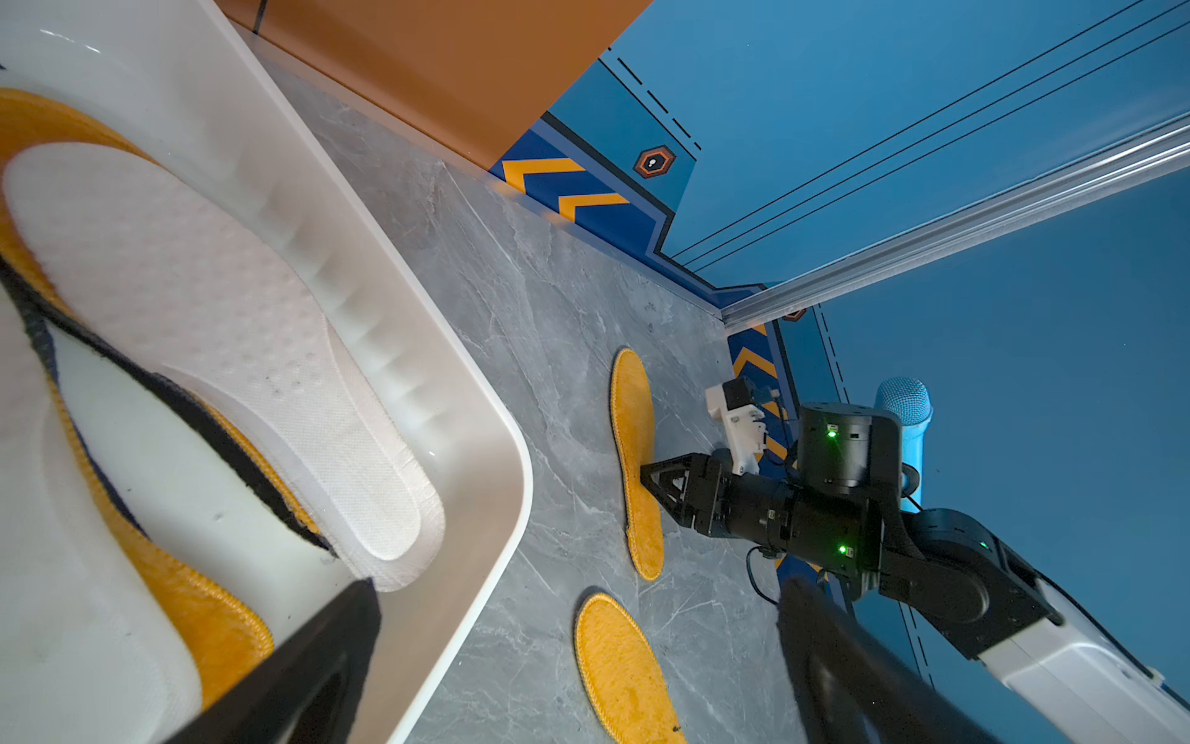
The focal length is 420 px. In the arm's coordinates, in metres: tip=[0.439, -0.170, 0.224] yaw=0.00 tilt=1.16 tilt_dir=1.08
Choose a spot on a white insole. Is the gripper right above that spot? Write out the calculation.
White insole: pixel (158, 270)
Spot straight below the gripper: (299, 595)
Error right in the picture ≈ -0.100 m
Error up in the picture ≈ 0.121 m
Picture right, in the arm's axes = (cos(yaw), sin(yaw)) = (cos(0.00), sin(0.00)) = (1.000, 0.000)
Picture up, in the arm's axes = (-sin(yaw), cos(yaw)) = (0.000, 1.000)
Move = error right × picture right + error up × picture up = -0.100 × (1.000, 0.000) + 0.121 × (0.000, 1.000) = (-0.100, 0.121) m
New position = tip + move = (0.439, -0.170) + (-0.100, 0.121) = (0.339, -0.049) m
Length of the move = √((-0.100)² + 0.121²) = 0.157 m
Lined up (within 0.02 m)? 0.157 ≥ 0.02, so no
